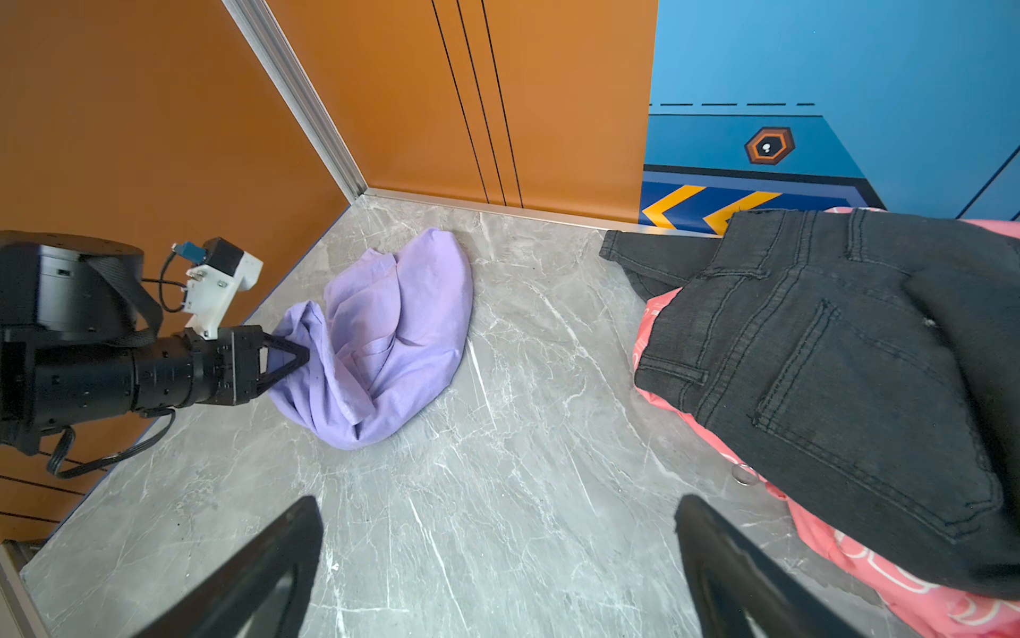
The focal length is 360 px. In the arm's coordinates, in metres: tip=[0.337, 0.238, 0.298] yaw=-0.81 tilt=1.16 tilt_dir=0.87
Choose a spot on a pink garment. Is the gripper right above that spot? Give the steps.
Pink garment: pixel (911, 599)
Spot straight below the gripper: (573, 584)
Offset right in the picture ≈ 0.217 m
Offset up in the picture ≈ -0.014 m
Picture right, in the arm's axes = (cos(yaw), sin(yaw)) = (cos(-0.81), sin(-0.81)) = (0.689, -0.724)
Picture up, in the arm's axes = (-sin(yaw), cos(yaw)) = (0.724, 0.689)
Move = offset right · picture right + offset up · picture up = 0.217 · (0.689, -0.724) + (-0.014) · (0.724, 0.689) = (0.139, -0.167) m
Goal = tip + move = (0.337, 0.238) + (0.139, -0.167) = (0.476, 0.071) m
Length of the move = √(0.139² + (-0.167)²) = 0.217 m
Lined up (within 0.02 m)? 0.217 ≥ 0.02, so no
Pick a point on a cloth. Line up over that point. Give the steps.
Cloth: pixel (384, 342)
Spot straight below the gripper: (573, 584)
Offset right in the picture ≈ -0.192 m
Offset up in the picture ≈ 0.227 m
Picture right, in the arm's axes = (cos(yaw), sin(yaw)) = (cos(-0.81), sin(-0.81)) = (0.689, -0.724)
Picture up, in the arm's axes = (-sin(yaw), cos(yaw)) = (0.724, 0.689)
Move = offset right · picture right + offset up · picture up = -0.192 · (0.689, -0.724) + 0.227 · (0.724, 0.689) = (0.032, 0.295) m
Goal = tip + move = (0.337, 0.238) + (0.032, 0.295) = (0.369, 0.533) m
Length of the move = √(0.032² + 0.295²) = 0.297 m
Already lined up (within 0.02 m)? 0.297 ≥ 0.02, so no
